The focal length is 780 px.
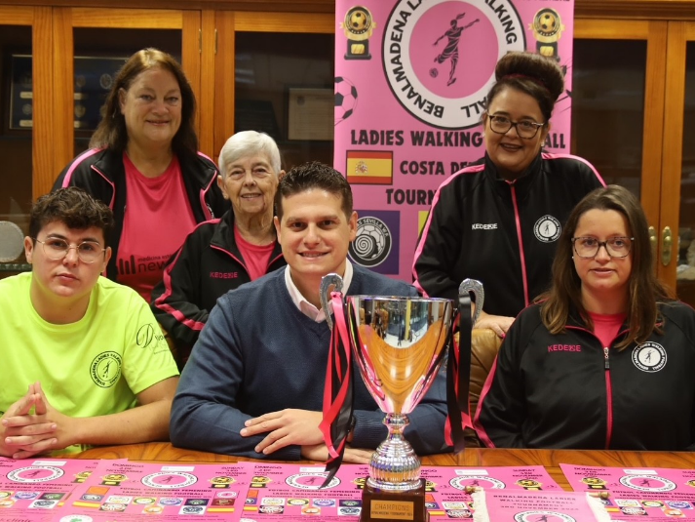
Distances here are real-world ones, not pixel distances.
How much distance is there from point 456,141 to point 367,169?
0.37 meters

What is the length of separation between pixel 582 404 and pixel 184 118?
173 centimetres

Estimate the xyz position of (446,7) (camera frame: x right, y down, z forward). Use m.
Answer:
(0.39, -1.00, 3.10)

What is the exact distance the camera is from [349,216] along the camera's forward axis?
188 centimetres

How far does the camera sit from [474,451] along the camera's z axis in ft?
5.05

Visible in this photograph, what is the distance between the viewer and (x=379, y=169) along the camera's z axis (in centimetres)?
315

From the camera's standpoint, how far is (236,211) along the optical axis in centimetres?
264

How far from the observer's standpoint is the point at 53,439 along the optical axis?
4.91 ft

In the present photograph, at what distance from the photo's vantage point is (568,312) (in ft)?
6.54

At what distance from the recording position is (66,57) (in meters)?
3.27

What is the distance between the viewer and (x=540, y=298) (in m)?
2.11

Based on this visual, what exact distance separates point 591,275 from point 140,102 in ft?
5.33

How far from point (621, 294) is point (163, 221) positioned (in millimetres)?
1568

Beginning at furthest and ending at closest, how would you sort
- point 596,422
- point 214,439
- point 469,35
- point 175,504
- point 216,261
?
point 469,35 > point 216,261 > point 596,422 > point 214,439 > point 175,504

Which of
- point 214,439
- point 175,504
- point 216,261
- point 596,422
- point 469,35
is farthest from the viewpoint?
point 469,35

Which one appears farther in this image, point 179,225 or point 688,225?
point 688,225

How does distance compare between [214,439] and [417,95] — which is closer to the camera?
[214,439]

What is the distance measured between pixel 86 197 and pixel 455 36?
179 centimetres

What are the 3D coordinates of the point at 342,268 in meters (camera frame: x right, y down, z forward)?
(-0.01, 0.02, 1.83)

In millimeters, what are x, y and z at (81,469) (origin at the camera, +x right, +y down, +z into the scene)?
(-462, 362, 1348)

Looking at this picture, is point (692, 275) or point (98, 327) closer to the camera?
point (98, 327)

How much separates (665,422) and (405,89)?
174 centimetres

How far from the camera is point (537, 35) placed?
3093 millimetres
